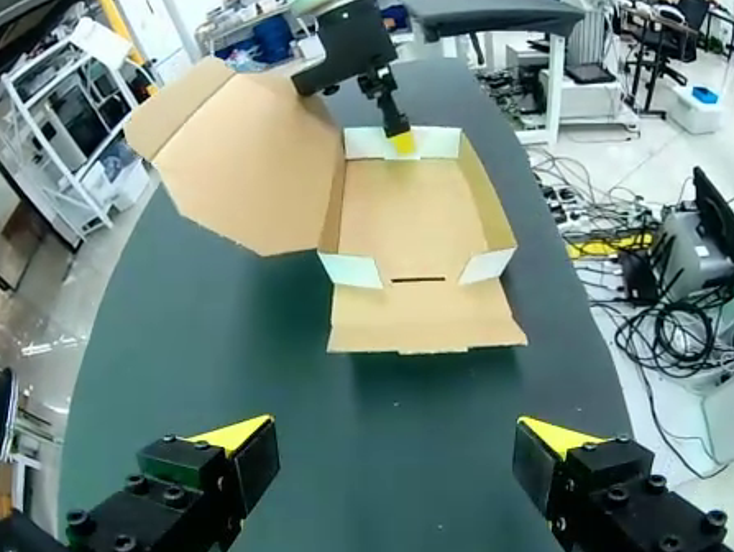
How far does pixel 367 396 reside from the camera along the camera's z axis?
268mm

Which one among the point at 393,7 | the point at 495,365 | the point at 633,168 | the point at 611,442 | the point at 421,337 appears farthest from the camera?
the point at 393,7

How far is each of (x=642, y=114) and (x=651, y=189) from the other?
2.857 feet

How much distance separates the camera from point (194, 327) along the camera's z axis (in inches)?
14.41

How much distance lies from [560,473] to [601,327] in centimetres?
101.8

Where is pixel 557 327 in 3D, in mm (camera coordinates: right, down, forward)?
(158, 42, 256)

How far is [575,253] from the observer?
42.10 inches

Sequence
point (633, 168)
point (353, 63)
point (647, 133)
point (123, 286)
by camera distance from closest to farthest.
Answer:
point (353, 63)
point (123, 286)
point (633, 168)
point (647, 133)

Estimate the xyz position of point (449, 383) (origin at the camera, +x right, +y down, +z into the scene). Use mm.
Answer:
(63, 84, 255)

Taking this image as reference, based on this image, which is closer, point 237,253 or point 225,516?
point 225,516

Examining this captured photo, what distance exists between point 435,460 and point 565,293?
182mm

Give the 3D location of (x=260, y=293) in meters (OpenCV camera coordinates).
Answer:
(-0.116, 0.018, 0.365)

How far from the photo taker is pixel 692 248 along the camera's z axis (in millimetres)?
673

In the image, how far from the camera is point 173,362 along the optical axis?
0.346 metres

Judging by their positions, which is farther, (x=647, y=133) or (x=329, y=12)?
(x=647, y=133)

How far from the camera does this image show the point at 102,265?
212.5 centimetres

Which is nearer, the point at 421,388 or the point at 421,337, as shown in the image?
the point at 421,337

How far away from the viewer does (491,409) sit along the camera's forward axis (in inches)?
9.19

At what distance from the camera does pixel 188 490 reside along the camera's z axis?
6.2cm

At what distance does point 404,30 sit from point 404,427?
14.735 ft

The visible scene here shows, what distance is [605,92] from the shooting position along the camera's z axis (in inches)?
52.18

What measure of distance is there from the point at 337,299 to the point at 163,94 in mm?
218

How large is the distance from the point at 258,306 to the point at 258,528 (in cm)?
22.1
